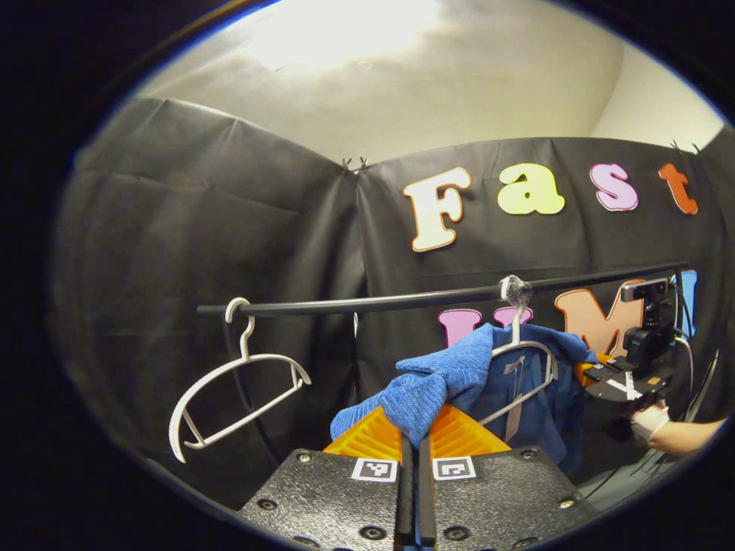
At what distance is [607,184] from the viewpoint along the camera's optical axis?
0.461 m

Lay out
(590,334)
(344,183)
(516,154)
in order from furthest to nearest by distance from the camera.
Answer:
1. (344,183)
2. (516,154)
3. (590,334)

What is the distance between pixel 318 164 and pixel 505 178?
697mm

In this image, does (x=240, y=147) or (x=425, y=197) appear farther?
(x=425, y=197)

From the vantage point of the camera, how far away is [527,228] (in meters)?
0.622

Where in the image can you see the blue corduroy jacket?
(454, 375)

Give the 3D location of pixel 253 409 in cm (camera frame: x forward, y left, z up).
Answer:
(27.2, 17.2, -20.7)

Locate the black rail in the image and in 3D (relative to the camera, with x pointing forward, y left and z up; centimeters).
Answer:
[384,300], at (26.0, -1.8, -3.0)

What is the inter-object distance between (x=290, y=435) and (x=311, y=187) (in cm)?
92.1

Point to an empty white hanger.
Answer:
(235, 395)

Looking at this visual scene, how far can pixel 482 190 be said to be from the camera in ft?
2.383

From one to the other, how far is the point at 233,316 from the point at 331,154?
0.966m

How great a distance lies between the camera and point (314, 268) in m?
0.792

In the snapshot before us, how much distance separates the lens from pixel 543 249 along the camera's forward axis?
586 mm

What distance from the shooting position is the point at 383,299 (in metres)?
0.261

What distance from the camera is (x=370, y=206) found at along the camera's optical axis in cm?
100.7

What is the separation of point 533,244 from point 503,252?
10.0 centimetres

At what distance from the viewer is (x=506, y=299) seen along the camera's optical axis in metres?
0.235

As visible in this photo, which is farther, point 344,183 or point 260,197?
point 344,183

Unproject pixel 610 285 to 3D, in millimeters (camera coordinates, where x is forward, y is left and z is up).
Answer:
(437, -678, -28)
